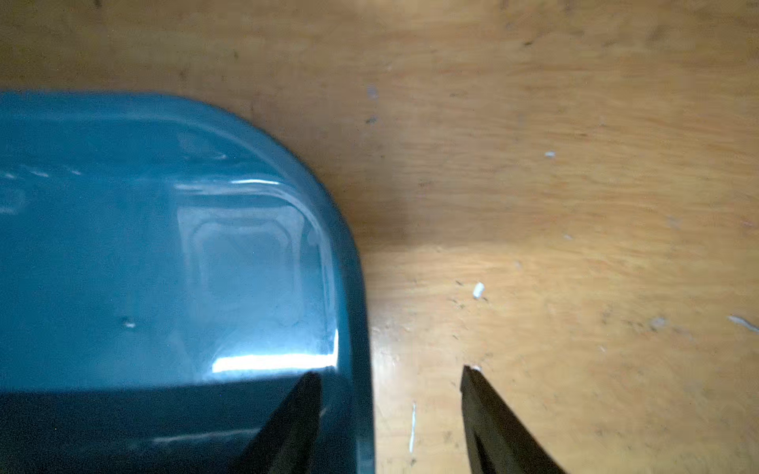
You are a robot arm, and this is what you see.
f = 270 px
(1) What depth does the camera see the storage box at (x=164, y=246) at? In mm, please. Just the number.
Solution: 124
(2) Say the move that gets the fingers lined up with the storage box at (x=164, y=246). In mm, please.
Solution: 102 left; 28 up
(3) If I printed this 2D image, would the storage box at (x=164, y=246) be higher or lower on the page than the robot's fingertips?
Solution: higher
